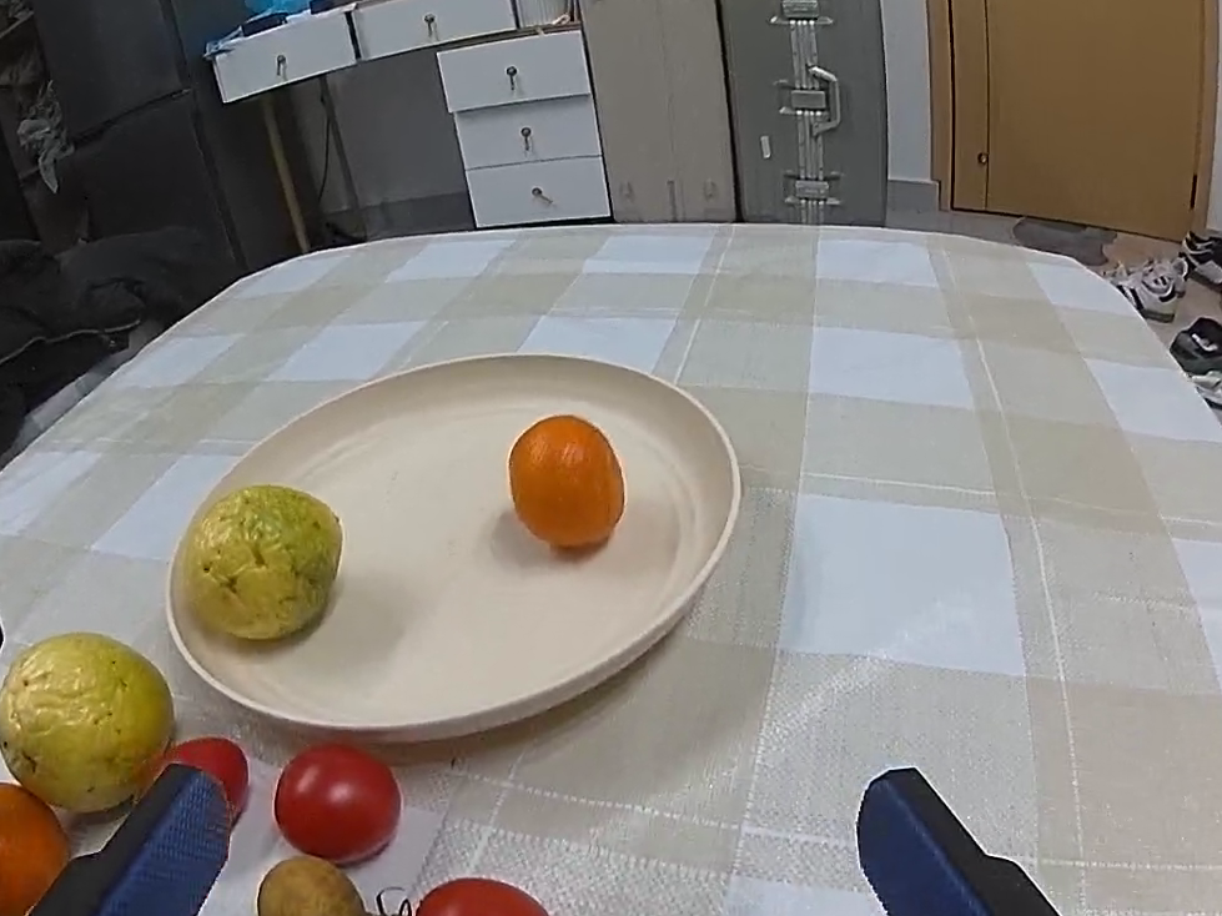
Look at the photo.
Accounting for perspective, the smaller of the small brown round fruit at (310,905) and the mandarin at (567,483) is the small brown round fruit.
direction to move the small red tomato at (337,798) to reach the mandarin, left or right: right
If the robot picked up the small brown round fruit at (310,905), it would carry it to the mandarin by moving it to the right in the frame.
